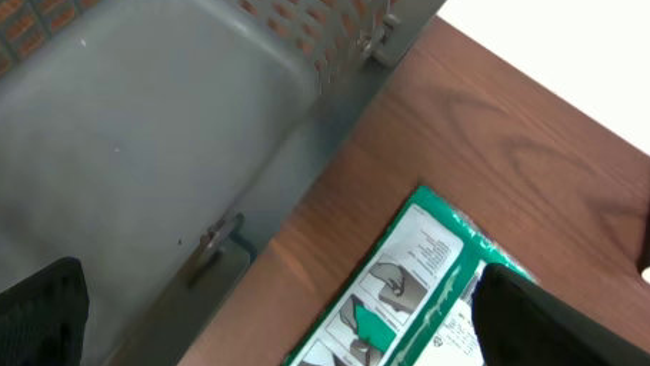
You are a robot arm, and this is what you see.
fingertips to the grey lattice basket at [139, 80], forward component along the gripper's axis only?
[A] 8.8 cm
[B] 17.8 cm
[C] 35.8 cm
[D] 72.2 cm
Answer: C
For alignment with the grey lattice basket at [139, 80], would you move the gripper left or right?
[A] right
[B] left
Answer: B
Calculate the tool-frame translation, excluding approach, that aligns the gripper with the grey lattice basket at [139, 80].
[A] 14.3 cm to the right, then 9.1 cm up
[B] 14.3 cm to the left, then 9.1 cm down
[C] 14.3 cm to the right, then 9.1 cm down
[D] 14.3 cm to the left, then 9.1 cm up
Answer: B
